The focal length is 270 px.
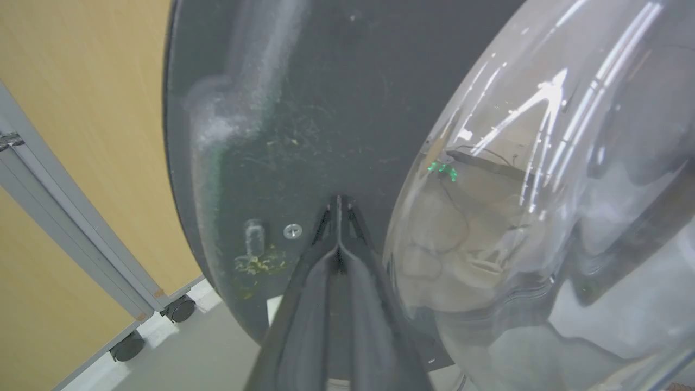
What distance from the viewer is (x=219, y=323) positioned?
0.655m

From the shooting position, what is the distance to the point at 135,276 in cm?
55.8

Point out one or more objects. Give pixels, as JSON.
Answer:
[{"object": "yellow wheeled panel", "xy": [82, 108]}]

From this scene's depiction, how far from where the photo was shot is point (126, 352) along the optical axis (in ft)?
1.982

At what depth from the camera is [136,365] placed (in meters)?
0.587

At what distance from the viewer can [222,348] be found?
23.67 inches

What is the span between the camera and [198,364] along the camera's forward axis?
1.887ft
